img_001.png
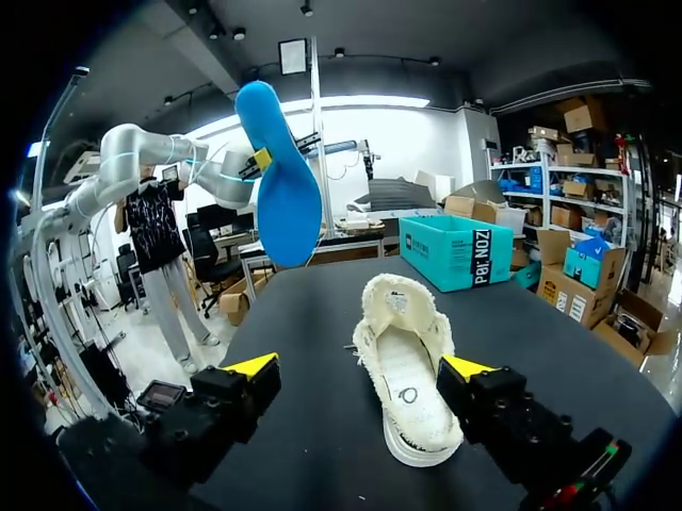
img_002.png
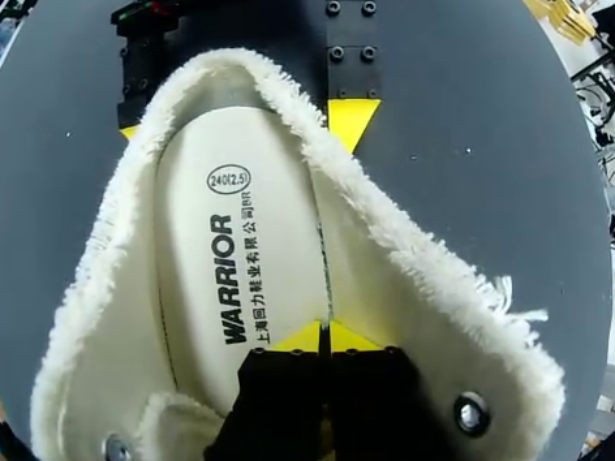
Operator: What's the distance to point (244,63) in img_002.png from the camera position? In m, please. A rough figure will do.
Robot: 0.09
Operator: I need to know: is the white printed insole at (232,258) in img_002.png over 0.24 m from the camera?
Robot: Nope.
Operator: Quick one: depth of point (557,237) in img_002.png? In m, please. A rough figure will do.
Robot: 0.13
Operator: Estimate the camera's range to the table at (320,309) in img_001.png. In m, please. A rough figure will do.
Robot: 0.49
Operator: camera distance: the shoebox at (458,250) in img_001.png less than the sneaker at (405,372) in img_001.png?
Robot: Nope.
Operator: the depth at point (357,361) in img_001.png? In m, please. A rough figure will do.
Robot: 0.32
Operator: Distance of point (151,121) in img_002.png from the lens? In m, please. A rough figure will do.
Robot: 0.08
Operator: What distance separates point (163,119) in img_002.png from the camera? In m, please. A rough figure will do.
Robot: 0.08
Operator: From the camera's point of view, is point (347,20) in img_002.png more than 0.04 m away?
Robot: Yep.
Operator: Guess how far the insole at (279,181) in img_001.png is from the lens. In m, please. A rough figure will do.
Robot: 0.24
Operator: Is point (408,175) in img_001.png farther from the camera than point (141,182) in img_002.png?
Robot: Yep.
